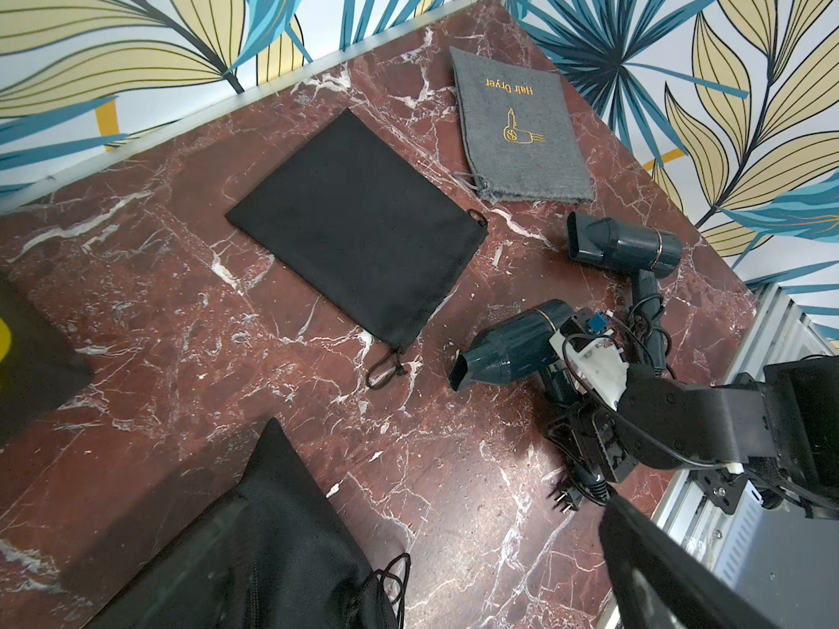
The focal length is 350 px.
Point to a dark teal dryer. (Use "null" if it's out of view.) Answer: (507, 348)
